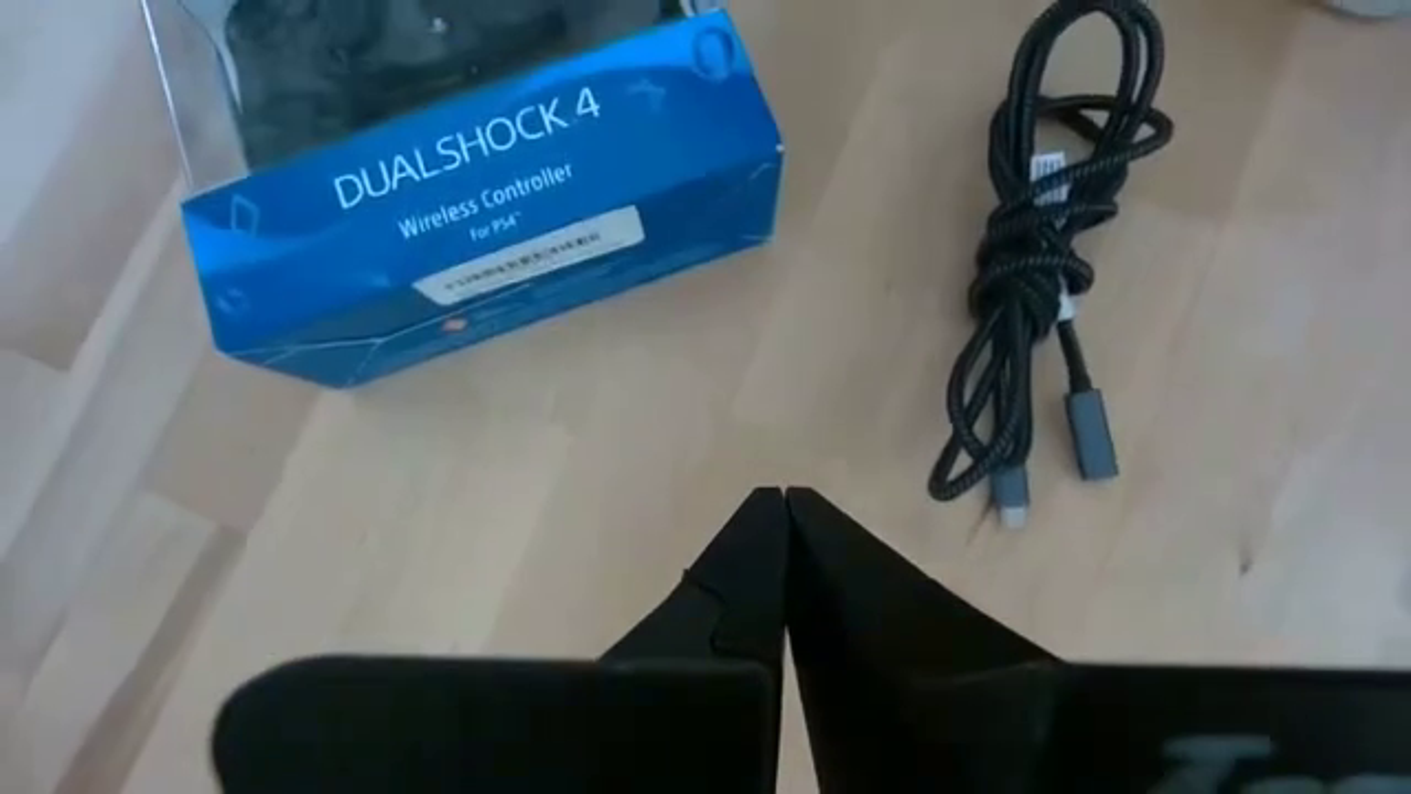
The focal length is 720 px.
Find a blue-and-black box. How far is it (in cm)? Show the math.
Location: (569, 179)
Edge pixels: (199, 192), (775, 204)
Size in the image = sqrt((775 - 199)^2 + (204 - 192)^2) = 576 px
Real size ≈ 16.9 cm
Depth = focal length * real size / size in the image = 720 * 16.9 / 576 = 21.1 cm
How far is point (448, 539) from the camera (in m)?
0.249
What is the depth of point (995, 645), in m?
0.061
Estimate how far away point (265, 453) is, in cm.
25.4
